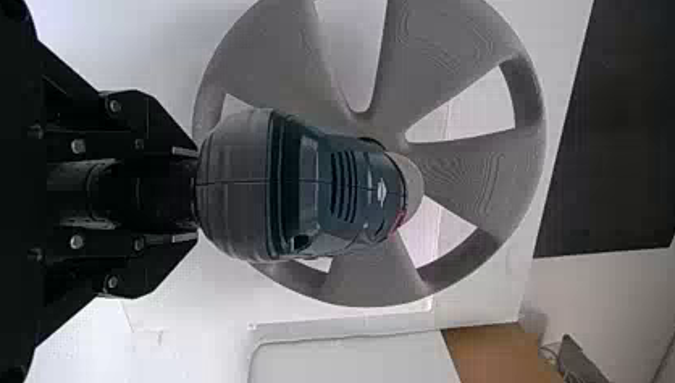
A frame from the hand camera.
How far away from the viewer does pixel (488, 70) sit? about 252 mm
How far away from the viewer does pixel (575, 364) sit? about 1394 mm
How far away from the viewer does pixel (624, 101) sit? about 1075 mm
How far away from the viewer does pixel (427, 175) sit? about 286 mm
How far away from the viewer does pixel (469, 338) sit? about 1300 mm
